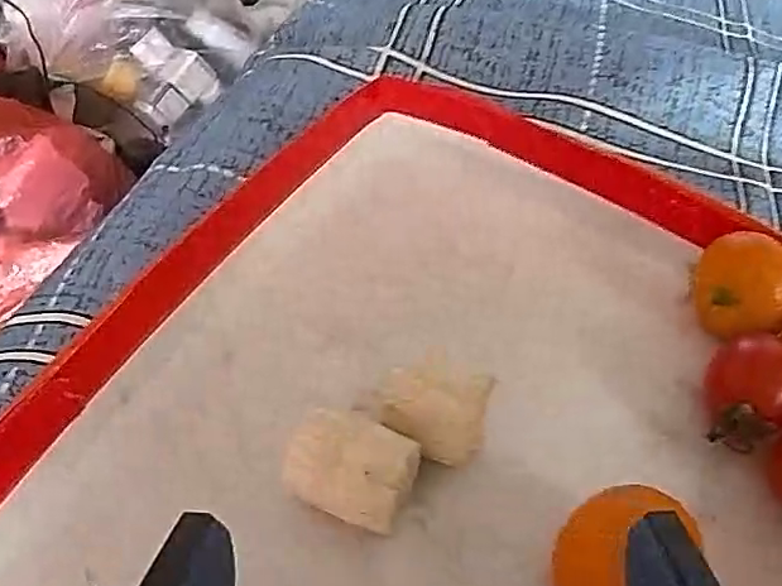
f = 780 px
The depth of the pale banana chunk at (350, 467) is 17.7cm.
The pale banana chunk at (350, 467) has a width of 3.1cm.
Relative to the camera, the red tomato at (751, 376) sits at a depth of 20.4cm.
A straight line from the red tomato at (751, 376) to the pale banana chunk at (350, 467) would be 11.2cm long.
